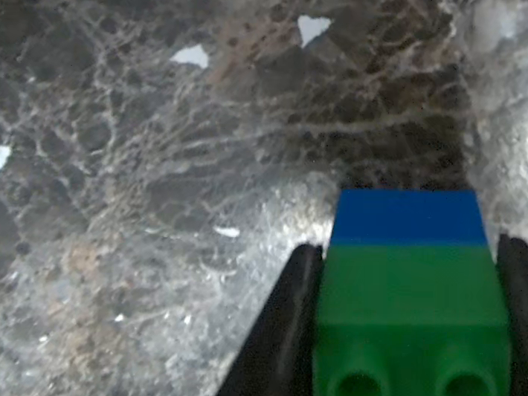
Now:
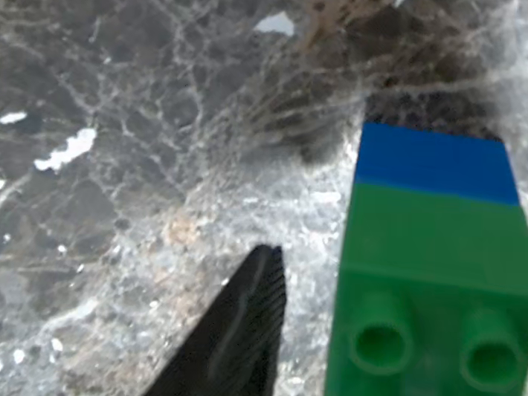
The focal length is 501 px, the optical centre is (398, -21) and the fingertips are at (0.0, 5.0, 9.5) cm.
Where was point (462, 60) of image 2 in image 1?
[360, 102]
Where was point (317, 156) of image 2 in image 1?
[220, 189]
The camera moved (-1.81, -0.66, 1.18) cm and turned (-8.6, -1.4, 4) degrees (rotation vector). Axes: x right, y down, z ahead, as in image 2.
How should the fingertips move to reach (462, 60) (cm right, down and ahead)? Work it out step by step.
In image 1: (360, 102)
Lens distortion: small
Corrected for the turn = (360, 102) rotated by (8.6, 1.4, -4) degrees = (379, 26)
Disparity in x = 379 − 462 = -83 px
Pixels from centre = 379 − 398 = -19 px
Depth = (focal length × move right − pixels from centre × move ahead) ÷ disparity = (501 × (-1.81) − (-19) × 1.18) ÷ (-83) = (-906.81 − (-22.42)) ÷ (-83) = -884.39 ÷ (-83) = 10.7 cm
Right of the camera = (x − centre x) × depth ÷ focal length = (462 − 398) × 10.7 ÷ 501 = 1.4 cm
Down from the camera = (y − centre y) × depth ÷ focal length = (60 − (-21)) × 10.7 ÷ 501 = 1.7 cm
From the fingertips = (right, down, depth) − fingertips = (1.4, 1.7, 10.7) − (0.0, 5.0, 9.5) = (1.4, -3.3, 1.2) cm
Would the fingertips close on that exact spot? no
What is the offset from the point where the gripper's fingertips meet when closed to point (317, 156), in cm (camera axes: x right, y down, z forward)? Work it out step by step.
In image 1: (220, 189)
Lens distortion: small
Corrected for the turn = (220, 189) rotated by (8.6, 1.4, -4) degrees = (254, 115)
Disparity in x = 254 − 317 = -63 px
Pixels from centre = 254 − 398 = -144 px
Depth = (focal length × move right − pixels from centre × move ahead) ÷ disparity = (501 × (-1.81) − (-144) × 1.18) ÷ (-63) = (-906.81 − (-169.92)) ÷ (-63) = -736.89 ÷ (-63) = 11.7 cm
Right of the camera ≈ -1.9 cm
Down from the camera ≈ 3.9 cm
From the fingertips = (right, down, depth) − fingertips = (-1.9, 3.9, 11.7) − (0.0, 5.0, 9.5) = (-1.9, -1.1, 2.2) cm
Would the fingertips close on that exact spot? no
